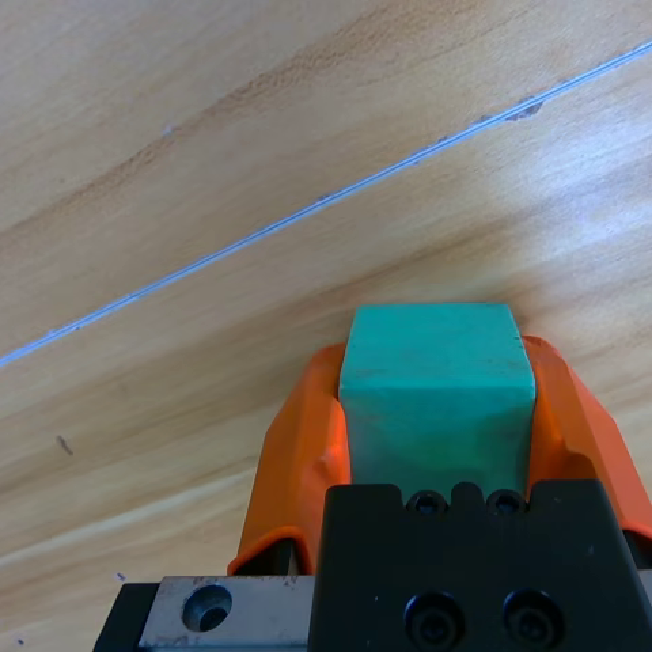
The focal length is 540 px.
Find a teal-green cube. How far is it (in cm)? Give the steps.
Location: (436, 381)
Endpoints: (340, 401), (534, 401)
Size in pixels = 534 − 340 = 194 px
Real size ≈ 3.9 cm
Distance from the camera = focal length × real size / size in pixels = 540 × 3.9 / 194 = 10.9 cm
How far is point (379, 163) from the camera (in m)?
0.13
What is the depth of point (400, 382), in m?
0.11
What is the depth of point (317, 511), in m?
0.09
